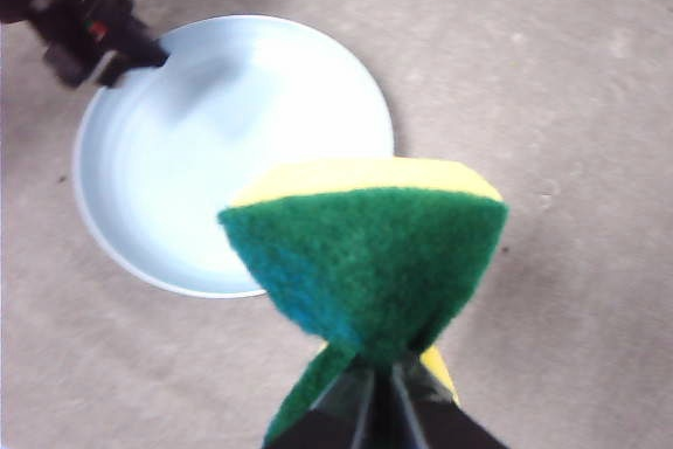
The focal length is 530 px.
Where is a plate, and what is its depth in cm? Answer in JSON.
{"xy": [234, 147], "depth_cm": 36.3}
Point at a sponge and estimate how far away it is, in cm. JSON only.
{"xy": [368, 264], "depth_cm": 11.9}
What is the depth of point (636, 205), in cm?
36.1
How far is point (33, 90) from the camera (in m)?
0.377
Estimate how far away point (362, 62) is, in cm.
39.0
